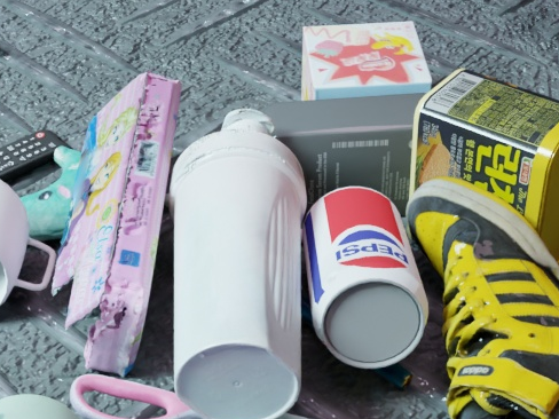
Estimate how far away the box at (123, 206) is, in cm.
72.8
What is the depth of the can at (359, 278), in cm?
67.9
